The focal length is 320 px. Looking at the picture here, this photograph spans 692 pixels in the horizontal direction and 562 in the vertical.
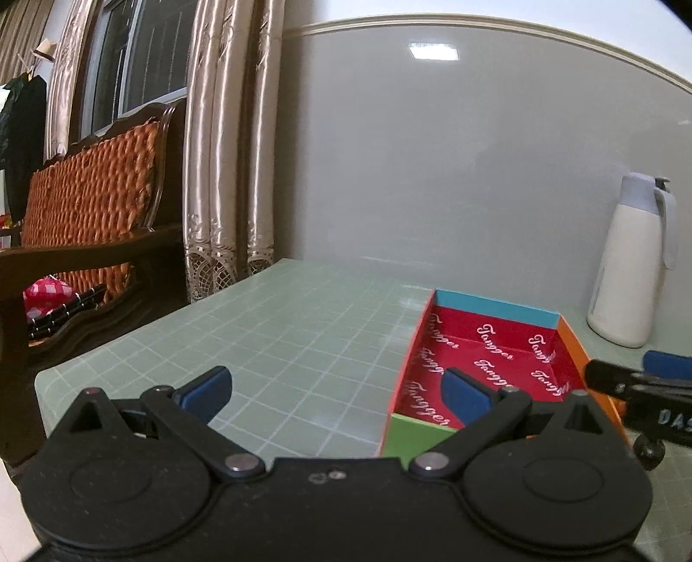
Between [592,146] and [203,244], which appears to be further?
[203,244]

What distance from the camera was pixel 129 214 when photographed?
648 mm

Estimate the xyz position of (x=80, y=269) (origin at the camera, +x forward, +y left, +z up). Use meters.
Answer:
(0.449, 0.472, 0.043)

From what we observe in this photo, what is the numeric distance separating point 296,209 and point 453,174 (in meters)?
0.342

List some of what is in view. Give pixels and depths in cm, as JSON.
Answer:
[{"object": "orange-cushioned wooden bench", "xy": [87, 208], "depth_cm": 76.9}, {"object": "green gridded tabletop", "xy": [277, 337], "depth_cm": 36.2}, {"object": "grey wall", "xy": [433, 151], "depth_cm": 54.4}]

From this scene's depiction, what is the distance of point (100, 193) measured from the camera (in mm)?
729

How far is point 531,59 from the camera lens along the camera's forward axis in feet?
1.320

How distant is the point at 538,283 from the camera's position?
1.730 feet

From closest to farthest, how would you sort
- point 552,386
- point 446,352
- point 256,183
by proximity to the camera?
point 552,386 → point 446,352 → point 256,183

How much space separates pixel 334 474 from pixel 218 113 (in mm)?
654

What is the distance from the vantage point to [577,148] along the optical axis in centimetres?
42.3

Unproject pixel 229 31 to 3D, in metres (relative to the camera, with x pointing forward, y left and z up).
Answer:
(0.468, 0.225, 0.536)

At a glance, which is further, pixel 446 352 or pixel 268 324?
pixel 268 324

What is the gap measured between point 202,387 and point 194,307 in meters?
0.347

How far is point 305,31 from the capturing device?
0.552m

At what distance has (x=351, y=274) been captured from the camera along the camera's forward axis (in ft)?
1.983

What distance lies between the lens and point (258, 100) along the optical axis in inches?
21.59

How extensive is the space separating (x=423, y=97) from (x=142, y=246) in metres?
0.639
